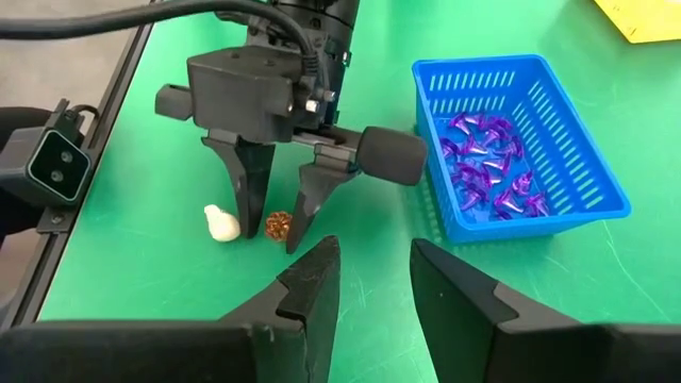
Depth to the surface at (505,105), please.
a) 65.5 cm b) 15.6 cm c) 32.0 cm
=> c
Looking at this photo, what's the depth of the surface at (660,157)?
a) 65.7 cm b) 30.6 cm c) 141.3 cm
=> b
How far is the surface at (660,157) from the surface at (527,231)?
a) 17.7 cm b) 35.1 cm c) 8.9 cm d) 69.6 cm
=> a
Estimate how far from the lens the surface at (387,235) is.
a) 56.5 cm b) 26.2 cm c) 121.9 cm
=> b
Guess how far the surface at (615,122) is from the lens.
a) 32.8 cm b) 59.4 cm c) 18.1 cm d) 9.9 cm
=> a
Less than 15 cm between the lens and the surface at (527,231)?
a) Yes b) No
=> b
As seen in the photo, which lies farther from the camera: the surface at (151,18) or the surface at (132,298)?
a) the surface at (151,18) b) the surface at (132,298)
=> b
